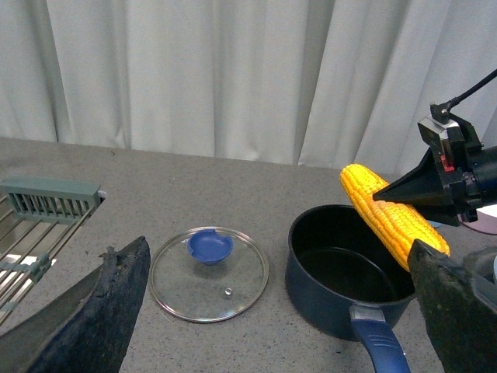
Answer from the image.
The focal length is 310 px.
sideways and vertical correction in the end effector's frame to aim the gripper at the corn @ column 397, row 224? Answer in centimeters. The gripper should go 12.8 centimeters to the right and 10.2 centimeters down.
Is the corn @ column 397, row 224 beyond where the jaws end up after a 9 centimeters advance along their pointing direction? Yes
